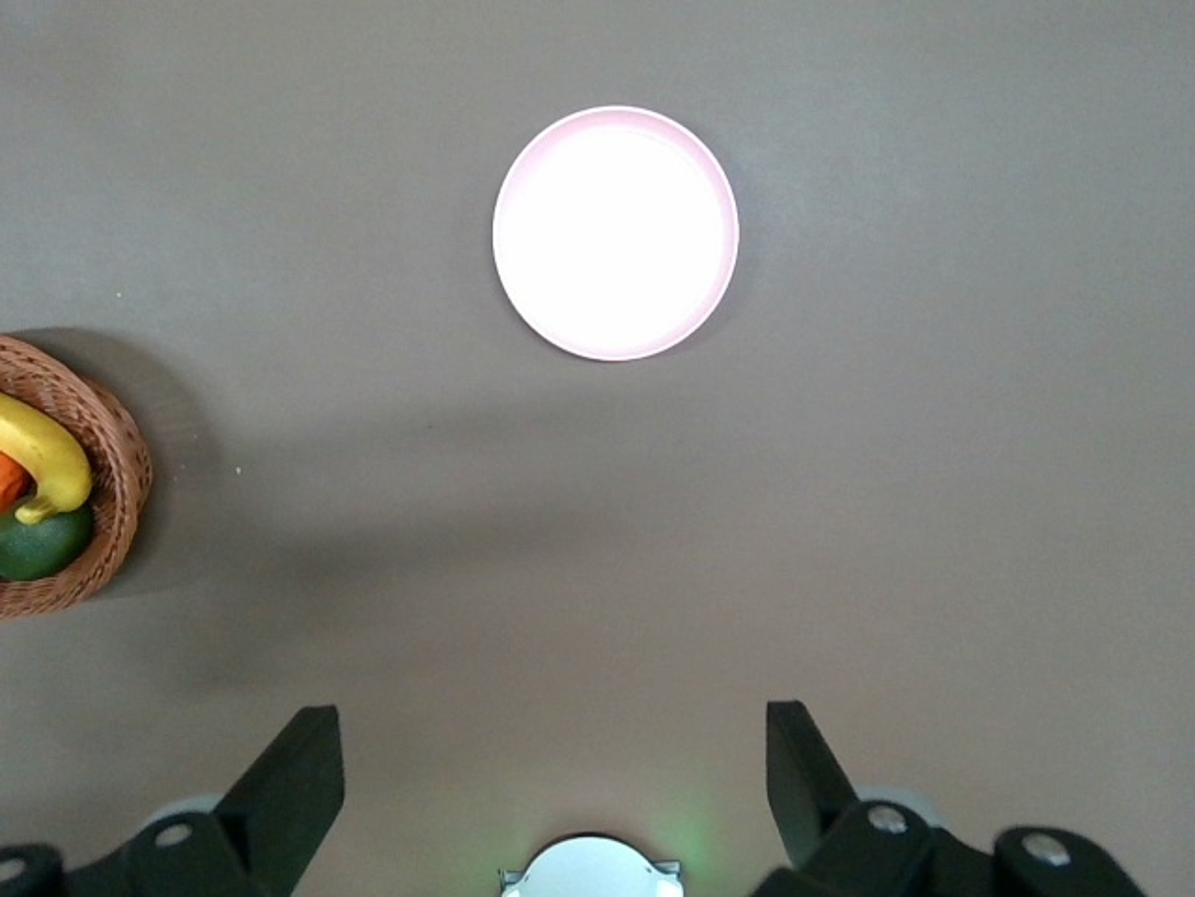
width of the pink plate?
19.7 cm

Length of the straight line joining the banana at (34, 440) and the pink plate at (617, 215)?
49.1 cm

